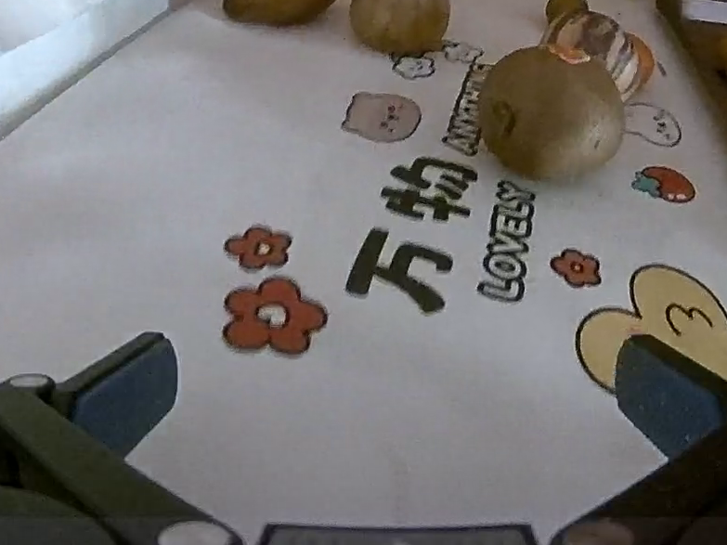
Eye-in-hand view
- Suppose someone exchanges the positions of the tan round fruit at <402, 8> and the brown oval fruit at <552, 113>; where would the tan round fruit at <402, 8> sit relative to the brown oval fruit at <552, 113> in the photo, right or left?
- Right.
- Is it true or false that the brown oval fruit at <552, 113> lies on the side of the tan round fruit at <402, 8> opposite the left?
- True.
